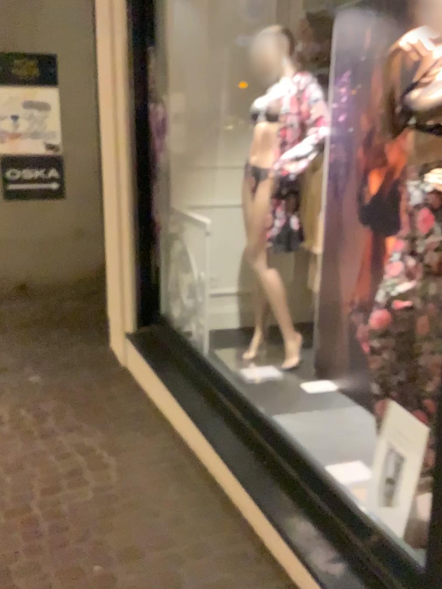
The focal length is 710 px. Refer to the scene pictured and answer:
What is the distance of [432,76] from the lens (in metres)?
2.20

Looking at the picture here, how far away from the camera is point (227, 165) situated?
14.3ft

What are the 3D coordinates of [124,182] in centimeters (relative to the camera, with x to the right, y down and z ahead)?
(-60, -70, 445)

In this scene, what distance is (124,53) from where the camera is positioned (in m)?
4.24

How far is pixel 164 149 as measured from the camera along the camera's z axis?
422 cm

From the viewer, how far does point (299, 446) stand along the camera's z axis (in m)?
2.79

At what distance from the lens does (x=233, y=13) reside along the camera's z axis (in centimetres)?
413

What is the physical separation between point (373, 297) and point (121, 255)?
2470 millimetres

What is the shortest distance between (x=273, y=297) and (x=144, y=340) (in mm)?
951

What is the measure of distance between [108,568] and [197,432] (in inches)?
39.1

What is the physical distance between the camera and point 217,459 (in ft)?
9.80

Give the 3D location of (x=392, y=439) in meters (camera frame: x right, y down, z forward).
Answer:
(0.57, 0.48, 2.35)

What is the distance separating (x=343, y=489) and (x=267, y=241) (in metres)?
1.76

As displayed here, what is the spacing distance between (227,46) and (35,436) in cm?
244

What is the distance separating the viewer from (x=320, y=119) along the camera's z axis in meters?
3.50

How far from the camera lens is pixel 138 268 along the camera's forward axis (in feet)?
14.8

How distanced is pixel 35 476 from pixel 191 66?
245cm

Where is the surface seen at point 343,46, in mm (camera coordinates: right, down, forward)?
(568, -1154, 3333)
